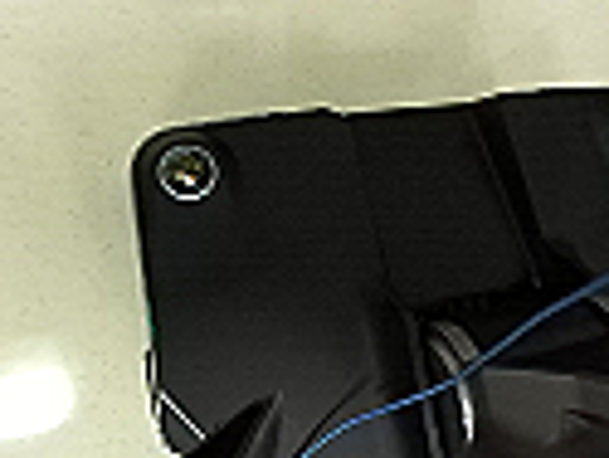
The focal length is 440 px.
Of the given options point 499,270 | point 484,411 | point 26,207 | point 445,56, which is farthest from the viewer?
point 445,56

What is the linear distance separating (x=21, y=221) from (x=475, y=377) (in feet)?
2.188

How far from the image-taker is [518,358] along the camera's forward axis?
315 millimetres

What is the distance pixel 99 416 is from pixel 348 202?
0.498 metres

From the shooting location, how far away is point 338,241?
1.458ft

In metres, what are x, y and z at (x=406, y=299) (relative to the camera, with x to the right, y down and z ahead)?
(0.109, 0.075, 0.461)

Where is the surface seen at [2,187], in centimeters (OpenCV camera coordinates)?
(-44.3, -6.1, 69.7)

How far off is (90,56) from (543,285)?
2.432 feet

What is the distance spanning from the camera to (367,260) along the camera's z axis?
1.441ft

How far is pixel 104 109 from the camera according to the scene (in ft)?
2.389

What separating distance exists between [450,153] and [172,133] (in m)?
0.317

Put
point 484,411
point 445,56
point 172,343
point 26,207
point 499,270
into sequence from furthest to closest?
point 445,56 → point 26,207 → point 499,270 → point 172,343 → point 484,411

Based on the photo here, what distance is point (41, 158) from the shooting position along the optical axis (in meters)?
0.708

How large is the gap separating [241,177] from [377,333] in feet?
0.671

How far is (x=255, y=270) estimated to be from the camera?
0.435 m

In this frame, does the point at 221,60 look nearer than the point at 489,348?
No

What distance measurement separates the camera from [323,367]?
1.348 ft

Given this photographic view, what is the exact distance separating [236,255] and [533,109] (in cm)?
39.1

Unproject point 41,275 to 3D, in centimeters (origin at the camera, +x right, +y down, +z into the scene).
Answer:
(-38.2, 6.8, 68.4)

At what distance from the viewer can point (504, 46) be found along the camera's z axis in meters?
0.864

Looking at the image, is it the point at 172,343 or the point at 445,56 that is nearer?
the point at 172,343

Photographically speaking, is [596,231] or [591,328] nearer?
[591,328]

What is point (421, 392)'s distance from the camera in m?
0.379
